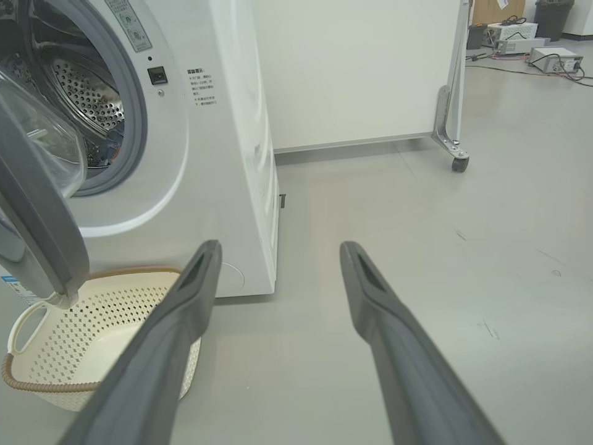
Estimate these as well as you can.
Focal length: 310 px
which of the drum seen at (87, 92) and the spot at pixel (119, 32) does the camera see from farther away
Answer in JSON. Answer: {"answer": "drum seen at (87, 92)"}
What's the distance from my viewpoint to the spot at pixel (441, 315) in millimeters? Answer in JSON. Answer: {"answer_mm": 589}
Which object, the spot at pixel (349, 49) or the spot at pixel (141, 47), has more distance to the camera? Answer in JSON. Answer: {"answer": "spot at pixel (349, 49)"}
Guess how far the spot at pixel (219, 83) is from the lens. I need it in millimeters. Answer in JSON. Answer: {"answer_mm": 366}
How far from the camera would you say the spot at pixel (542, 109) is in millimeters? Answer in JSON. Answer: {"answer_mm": 1319}
